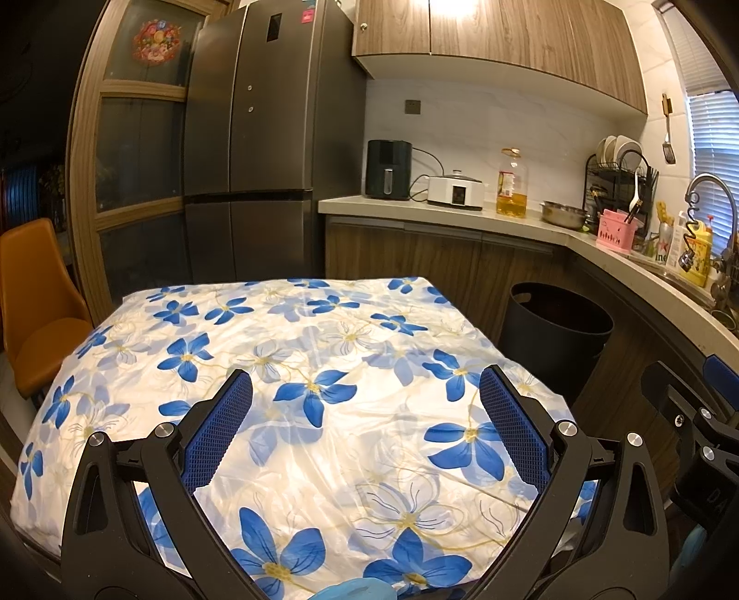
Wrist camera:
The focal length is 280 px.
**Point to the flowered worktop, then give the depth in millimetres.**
<324, 351>, 394 millimetres

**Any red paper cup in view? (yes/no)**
no

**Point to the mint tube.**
not in the image

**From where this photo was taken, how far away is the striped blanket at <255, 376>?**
no striped blanket in view

